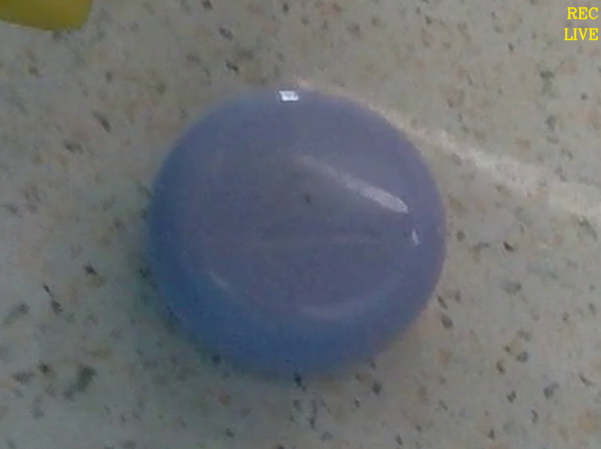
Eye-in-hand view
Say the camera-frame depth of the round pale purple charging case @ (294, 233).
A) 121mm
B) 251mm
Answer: A
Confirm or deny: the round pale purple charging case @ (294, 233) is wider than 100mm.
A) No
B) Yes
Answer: A
